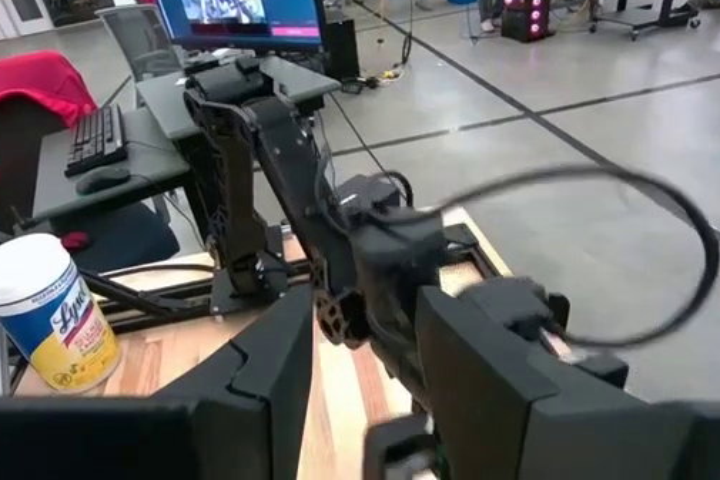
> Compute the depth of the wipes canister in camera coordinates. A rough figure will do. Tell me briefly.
Approximately 573 mm.
